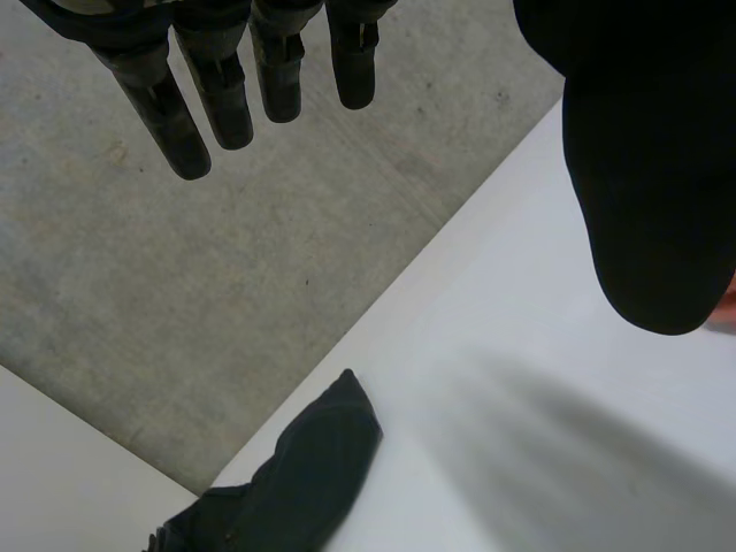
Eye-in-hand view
I'm trying to tell which is farther from the camera, pixel column 78, row 178 or pixel column 551, row 367. Answer: pixel column 78, row 178
How far is pixel column 271, row 324 to pixel column 147, row 159 in centimetres? Answer: 29.0
How far is pixel column 211, row 176 from me, looking through this camera in centimetres? Answer: 63.6
please estimate depth for pixel column 73, row 244
(Unit: centimetres) Answer: 61.2
